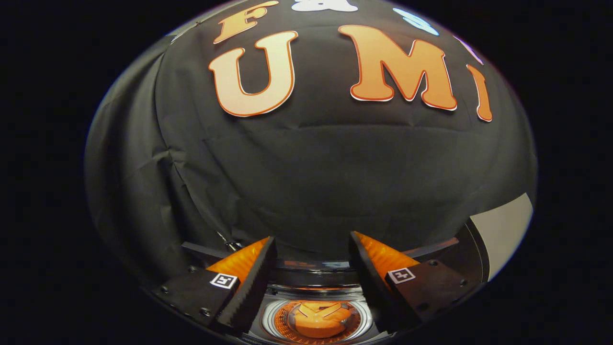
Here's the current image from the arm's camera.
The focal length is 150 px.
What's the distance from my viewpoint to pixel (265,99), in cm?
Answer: 37.7 centimeters
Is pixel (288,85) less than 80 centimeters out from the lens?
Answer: yes
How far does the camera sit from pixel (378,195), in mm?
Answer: 500 millimeters
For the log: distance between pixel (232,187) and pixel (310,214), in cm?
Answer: 36.2 centimeters
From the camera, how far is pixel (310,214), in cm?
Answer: 59.7 centimeters
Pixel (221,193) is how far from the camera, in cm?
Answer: 61.7 centimeters
